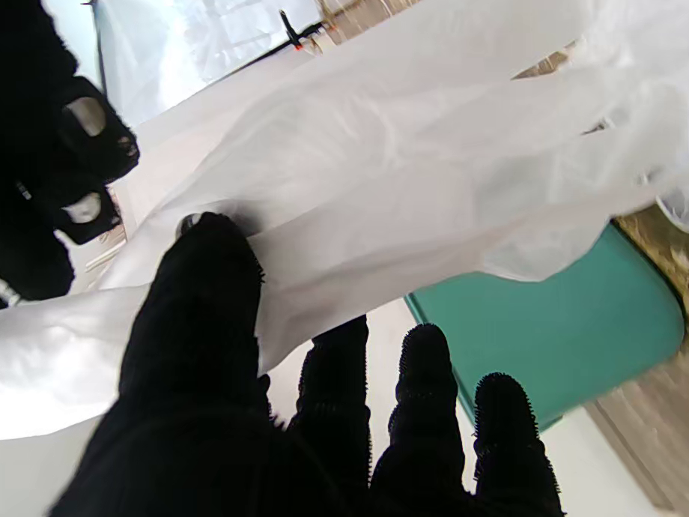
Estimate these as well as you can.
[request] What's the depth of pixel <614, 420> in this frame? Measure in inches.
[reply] I'd say 19.2 in.
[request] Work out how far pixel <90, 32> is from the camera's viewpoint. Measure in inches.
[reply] Depth: 83.1 in.
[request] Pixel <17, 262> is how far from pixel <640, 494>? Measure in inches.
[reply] 26.8 in or so.
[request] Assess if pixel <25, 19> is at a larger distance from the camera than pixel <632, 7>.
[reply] no
